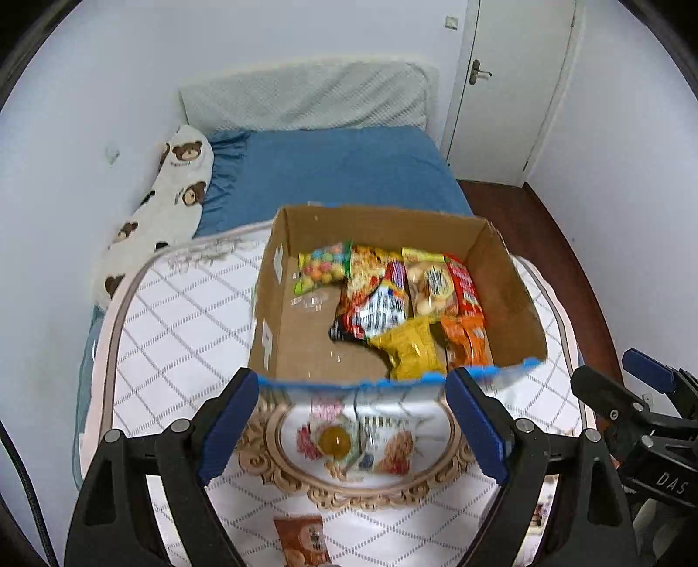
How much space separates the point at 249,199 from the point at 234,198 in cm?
8.2

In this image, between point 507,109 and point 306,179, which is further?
point 507,109

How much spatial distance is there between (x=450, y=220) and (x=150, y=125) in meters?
1.461

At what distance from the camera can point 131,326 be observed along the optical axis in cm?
31.0

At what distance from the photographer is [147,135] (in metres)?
0.852

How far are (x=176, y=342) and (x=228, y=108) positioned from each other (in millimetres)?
1521

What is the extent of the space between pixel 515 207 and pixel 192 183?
2.154 meters

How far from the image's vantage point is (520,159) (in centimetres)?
164.8

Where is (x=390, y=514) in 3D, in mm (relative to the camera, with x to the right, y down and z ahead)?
(50, 273, 249)

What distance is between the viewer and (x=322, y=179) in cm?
108.7

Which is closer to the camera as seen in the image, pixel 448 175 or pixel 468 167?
pixel 448 175

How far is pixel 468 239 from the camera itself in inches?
16.25

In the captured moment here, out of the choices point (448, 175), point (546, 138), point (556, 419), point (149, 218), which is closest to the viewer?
point (556, 419)

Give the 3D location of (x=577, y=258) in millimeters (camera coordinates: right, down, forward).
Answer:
(1665, -267, 1427)

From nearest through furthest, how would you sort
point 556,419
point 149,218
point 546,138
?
1. point 556,419
2. point 149,218
3. point 546,138

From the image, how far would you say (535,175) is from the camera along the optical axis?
1.676 meters

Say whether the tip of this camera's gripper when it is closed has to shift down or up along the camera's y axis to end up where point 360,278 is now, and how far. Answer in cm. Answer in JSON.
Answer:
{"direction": "up", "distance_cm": 5.8}

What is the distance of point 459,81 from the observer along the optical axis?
45.89 inches

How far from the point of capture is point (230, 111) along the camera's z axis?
3.891 feet

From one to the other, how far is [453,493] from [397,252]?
0.375m

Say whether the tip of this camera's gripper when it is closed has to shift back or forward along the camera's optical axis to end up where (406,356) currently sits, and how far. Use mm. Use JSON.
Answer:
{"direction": "forward", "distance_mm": 182}

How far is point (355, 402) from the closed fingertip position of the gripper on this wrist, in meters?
0.189

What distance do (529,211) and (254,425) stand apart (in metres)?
2.270

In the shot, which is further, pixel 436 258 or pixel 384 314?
pixel 436 258

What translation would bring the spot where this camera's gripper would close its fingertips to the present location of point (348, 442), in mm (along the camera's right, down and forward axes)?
(-2, 141, 155)

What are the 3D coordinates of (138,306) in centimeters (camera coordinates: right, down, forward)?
(-34.0, 1.8, 33.0)

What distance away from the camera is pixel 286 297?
389 millimetres
